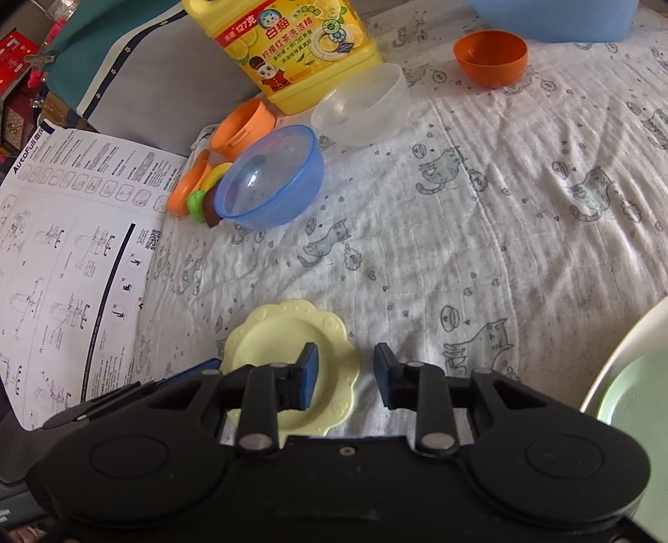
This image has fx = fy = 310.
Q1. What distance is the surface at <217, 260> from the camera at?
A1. 29 cm

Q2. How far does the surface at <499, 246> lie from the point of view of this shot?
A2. 16 cm

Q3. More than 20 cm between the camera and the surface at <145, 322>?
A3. yes

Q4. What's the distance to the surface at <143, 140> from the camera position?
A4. 54 cm

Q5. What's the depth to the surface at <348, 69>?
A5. 29 cm

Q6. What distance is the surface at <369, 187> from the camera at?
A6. 23 cm

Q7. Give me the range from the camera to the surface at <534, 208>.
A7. 16 cm

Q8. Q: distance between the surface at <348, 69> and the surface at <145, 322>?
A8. 41 cm

